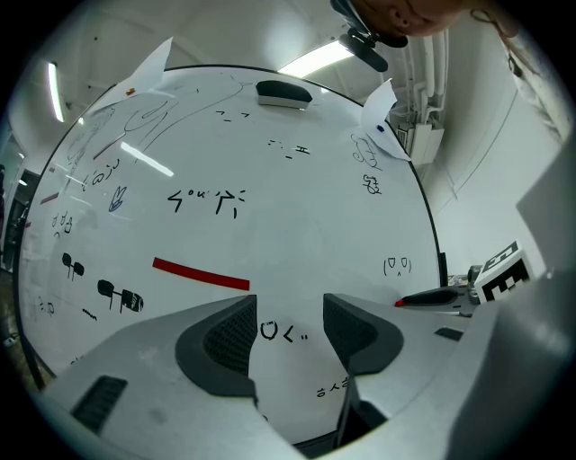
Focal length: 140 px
point <286, 205> depth (from camera): 167 millimeters
depth reading for point <319, 331>: 136 millimeters
farther item, point <211, 191> vs point <285, 180>: point <285, 180>
point <310, 269> distance from viewpoint: 154 millimeters
